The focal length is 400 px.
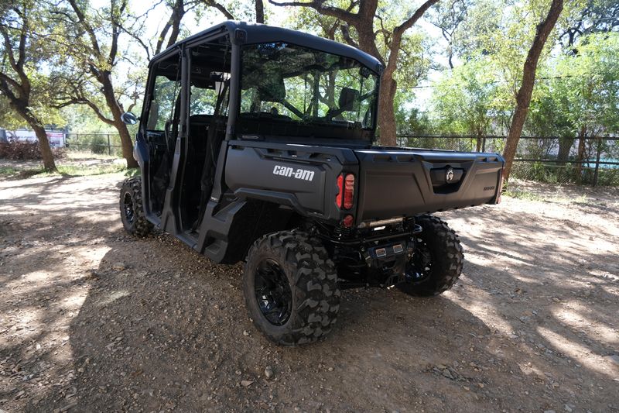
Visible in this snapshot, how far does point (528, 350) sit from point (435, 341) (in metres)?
0.67

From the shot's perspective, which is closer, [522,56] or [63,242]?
[63,242]

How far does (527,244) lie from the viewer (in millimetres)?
5812

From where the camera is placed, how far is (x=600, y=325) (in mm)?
3340

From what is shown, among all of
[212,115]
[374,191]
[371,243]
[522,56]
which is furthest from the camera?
[522,56]

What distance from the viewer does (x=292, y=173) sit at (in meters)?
2.56

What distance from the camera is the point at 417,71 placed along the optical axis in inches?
767

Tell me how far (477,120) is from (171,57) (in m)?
13.7

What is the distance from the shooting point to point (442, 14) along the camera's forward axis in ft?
104

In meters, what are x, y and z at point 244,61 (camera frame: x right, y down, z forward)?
(-0.52, -1.17, 3.20)

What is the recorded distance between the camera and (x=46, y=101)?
1521cm

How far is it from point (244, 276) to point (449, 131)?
1495cm

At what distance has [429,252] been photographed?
362cm

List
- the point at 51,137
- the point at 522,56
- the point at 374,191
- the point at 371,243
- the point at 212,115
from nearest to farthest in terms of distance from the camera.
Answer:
the point at 374,191
the point at 371,243
the point at 212,115
the point at 522,56
the point at 51,137

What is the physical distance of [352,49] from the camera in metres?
3.75

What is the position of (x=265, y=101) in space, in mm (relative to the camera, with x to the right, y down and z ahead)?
(-384, -902, 3428)

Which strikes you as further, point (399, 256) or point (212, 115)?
point (212, 115)

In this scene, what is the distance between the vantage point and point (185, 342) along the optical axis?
287cm

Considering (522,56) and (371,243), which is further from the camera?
(522,56)

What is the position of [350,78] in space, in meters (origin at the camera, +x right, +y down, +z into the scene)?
(0.40, -1.23, 3.82)

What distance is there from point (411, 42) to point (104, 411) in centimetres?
1412

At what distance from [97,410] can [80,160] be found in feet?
79.2

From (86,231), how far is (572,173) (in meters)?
14.0
